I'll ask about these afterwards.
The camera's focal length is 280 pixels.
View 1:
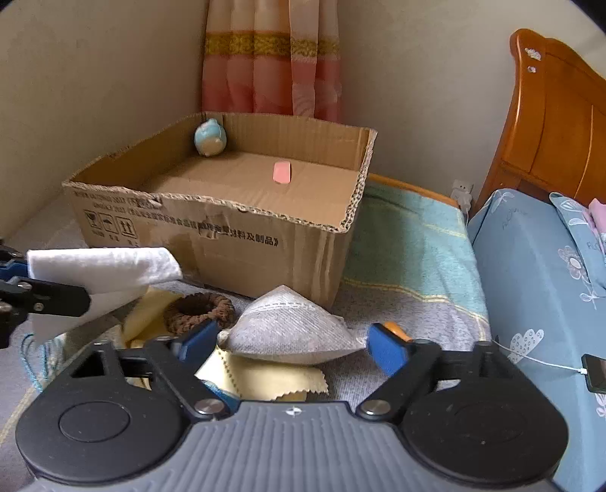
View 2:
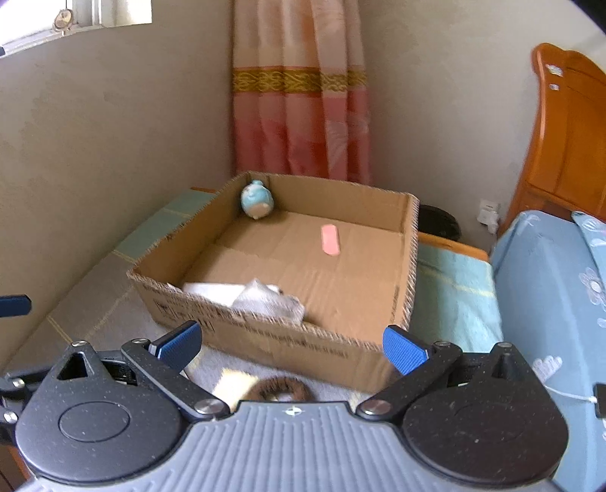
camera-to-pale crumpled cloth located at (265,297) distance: 0.254 m
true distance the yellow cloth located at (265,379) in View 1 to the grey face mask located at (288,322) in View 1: 0.035 m
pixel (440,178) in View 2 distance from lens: 0.968 m
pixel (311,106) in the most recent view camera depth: 0.608 m
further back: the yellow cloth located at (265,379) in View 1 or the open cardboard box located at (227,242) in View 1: the open cardboard box
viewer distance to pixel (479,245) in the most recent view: 1.067 m
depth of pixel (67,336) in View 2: 0.269 m
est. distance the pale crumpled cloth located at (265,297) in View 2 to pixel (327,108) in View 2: 0.545 m
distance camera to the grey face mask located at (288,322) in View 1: 0.156 m
